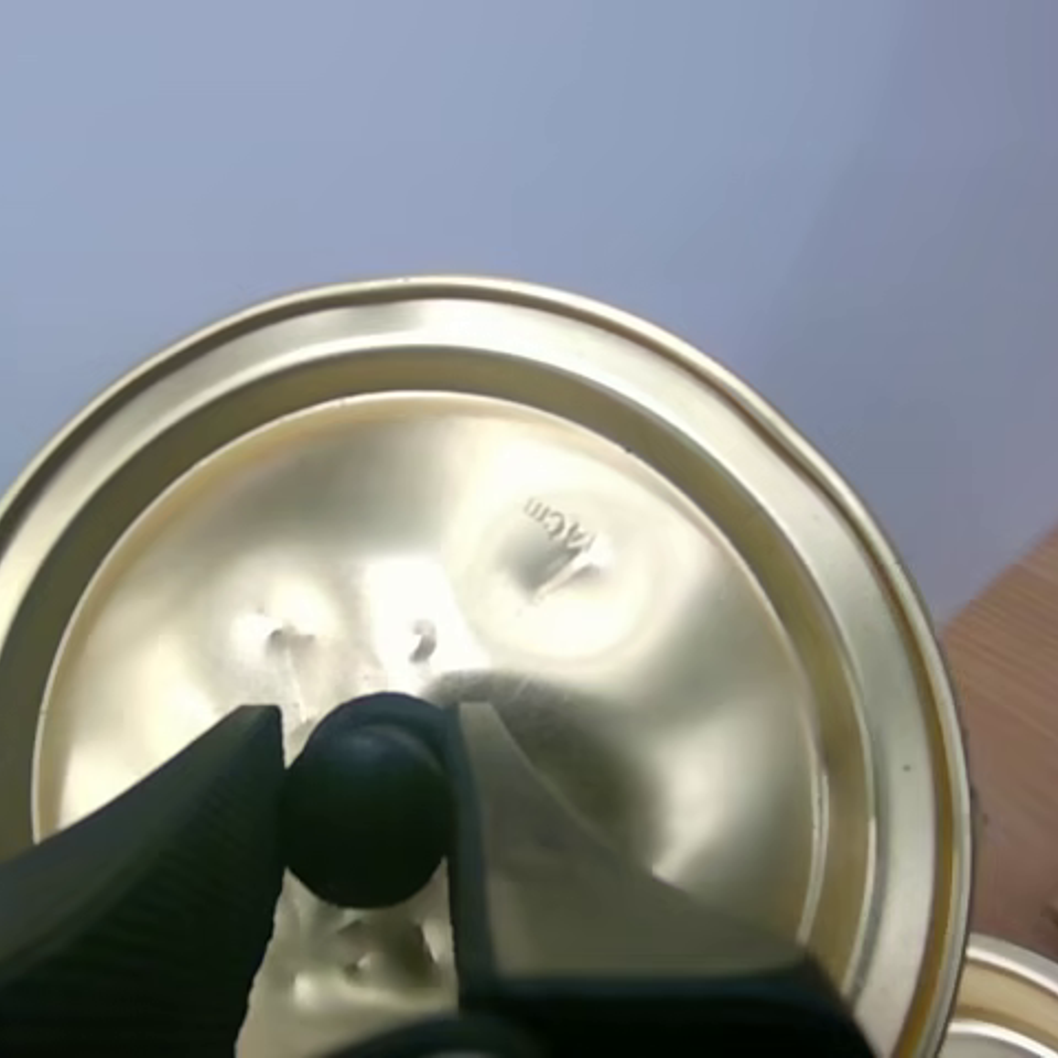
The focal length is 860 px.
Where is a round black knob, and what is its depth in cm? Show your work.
Position in the image: (366, 799)
Edges: (366, 697), (366, 909)
Span in pixels = 909 - 697 = 212 px
Physical span ≈ 3.0 cm
Distance from the camera = focal length × physical span / span in pixels = 860 × 3.0 / 212 = 12.2 cm
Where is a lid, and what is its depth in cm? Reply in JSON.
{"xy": [441, 552], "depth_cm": 15.0}
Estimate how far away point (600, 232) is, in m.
0.311
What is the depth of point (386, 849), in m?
0.117
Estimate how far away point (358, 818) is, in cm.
11.8
